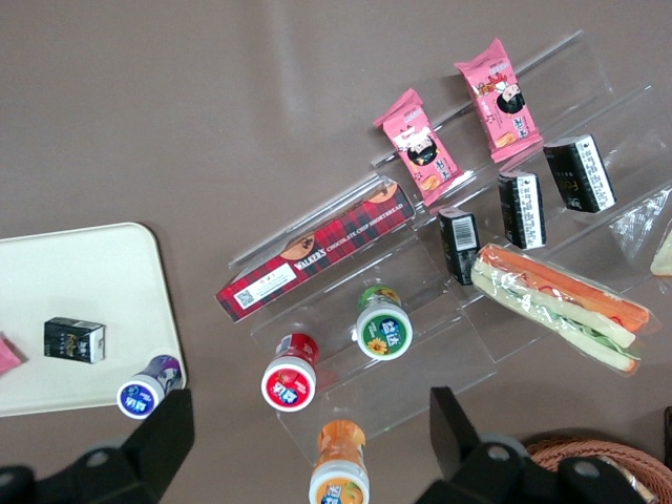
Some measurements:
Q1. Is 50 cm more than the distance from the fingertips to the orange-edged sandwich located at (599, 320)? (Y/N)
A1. Y

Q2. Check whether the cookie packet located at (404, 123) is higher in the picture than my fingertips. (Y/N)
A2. Y.

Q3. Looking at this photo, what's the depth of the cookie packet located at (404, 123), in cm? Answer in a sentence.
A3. In camera coordinates, the cookie packet located at (404, 123) has a depth of 45.5 cm.

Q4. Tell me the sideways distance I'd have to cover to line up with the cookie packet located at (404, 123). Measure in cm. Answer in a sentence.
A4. The left/right gap between the gripper fingers and the cookie packet located at (404, 123) measures 8.0 cm right.

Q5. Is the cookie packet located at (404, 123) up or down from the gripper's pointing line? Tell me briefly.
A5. It's up.

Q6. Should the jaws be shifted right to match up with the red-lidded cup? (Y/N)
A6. N

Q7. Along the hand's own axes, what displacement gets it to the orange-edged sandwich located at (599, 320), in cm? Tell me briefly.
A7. Go 21.3 cm right, 2.2 cm down and 16.2 cm forward.

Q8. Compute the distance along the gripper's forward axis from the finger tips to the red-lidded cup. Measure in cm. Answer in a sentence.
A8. The red-lidded cup lies ahead of the gripper tips, along the gripper axis, by 24.0 cm.

